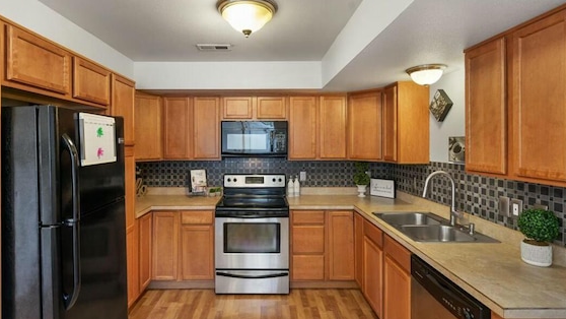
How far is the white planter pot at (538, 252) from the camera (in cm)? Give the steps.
Edges: (520, 254), (552, 254)
Real size ≈ 16.8 cm
Size in the image = 552 - 520 = 32 px
Focal length ≈ 300 px
Distance from the camera = focal length × real size / size in the image = 300 × 16.8 / 32 = 157.5 cm
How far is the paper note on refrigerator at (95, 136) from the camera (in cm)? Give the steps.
Edges: (96, 114), (96, 164)
Real size ≈ 29.0 cm
Size in the image = 164 - 114 = 50 px
Distance from the camera = focal length × real size / size in the image = 300 × 29.0 / 50 = 174.0 cm
